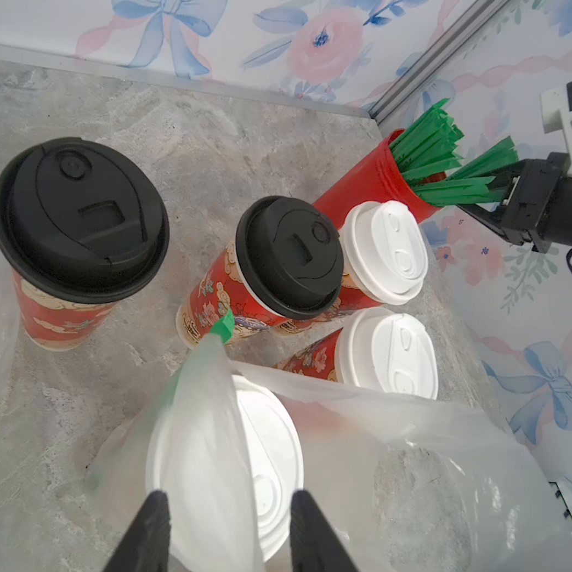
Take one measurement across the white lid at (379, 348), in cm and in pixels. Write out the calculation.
True size ≈ 7.6 cm
Opposite edges: (338, 342), (435, 357)
Size in the image = √((435 - 338)² + (357 - 342)²) = 98 px
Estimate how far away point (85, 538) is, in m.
0.290
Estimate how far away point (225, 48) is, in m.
0.521
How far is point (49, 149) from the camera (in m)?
0.183
